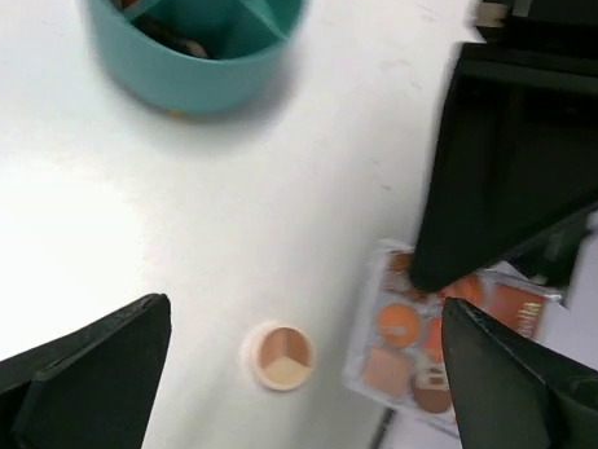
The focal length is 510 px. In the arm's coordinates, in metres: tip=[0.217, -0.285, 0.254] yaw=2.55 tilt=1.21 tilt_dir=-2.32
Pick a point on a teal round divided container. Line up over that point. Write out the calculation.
Teal round divided container: at (215, 78)
Going straight down, the gripper lands at: (188, 362)
Error right in the image ≈ -0.008 m, ignoring height (the point only appears right of the landing spot because of the viewpoint)
Error up in the image ≈ 0.179 m
Image right, in the arm's axes = (cos(yaw), sin(yaw)) = (cos(2.55), sin(2.55)) = (-0.830, 0.558)
Image up, in the arm's axes = (-sin(yaw), cos(yaw)) = (-0.558, -0.830)
Move = error right · image right + error up · image up = -0.008 · (-0.830, 0.558) + 0.179 · (-0.558, -0.830) = (-0.093, -0.153) m
Goal = tip + move = (0.217, -0.285) + (-0.093, -0.153) = (0.124, -0.438) m
Length of the move = √((-0.093)² + (-0.153)²) = 0.179 m
Lined up before the move (within 0.02 m)? 0.179 ≥ 0.02, so no
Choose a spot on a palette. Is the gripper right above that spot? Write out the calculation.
Palette: at (414, 356)
Going straight down, the gripper lands at: (188, 362)
Error right in the image ≈ 0.062 m
Error up in the image ≈ -0.009 m
Image right, in the arm's axes = (cos(yaw), sin(yaw)) = (cos(2.55), sin(2.55)) = (-0.830, 0.558)
Image up, in the arm's axes = (-sin(yaw), cos(yaw)) = (-0.558, -0.830)
Move = error right · image right + error up · image up = 0.062 · (-0.830, 0.558) + (-0.009) · (-0.558, -0.830) = (-0.046, 0.042) m
Goal = tip + move = (0.217, -0.285) + (-0.046, 0.042) = (0.171, -0.243) m
Length of the move = √((-0.046)² + 0.042²) = 0.062 m
Lined up (within 0.02 m)? 0.062 ≥ 0.02, so no
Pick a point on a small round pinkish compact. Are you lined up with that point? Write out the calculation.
Small round pinkish compact: at (280, 356)
Going straight down, the gripper lands at: (188, 362)
Error right in the image ≈ 0.064 m
Error up in the image ≈ 0.005 m
Image right, in the arm's axes = (cos(yaw), sin(yaw)) = (cos(2.55), sin(2.55)) = (-0.830, 0.558)
Image up, in the arm's axes = (-sin(yaw), cos(yaw)) = (-0.558, -0.830)
Move = error right · image right + error up · image up = 0.064 · (-0.830, 0.558) + 0.005 · (-0.558, -0.830) = (-0.056, 0.032) m
Goal = tip + move = (0.217, -0.285) + (-0.056, 0.032) = (0.161, -0.253) m
Length of the move = √((-0.056)² + 0.032²) = 0.064 m
Lined up (within 0.02 m)? 0.064 ≥ 0.02, so no
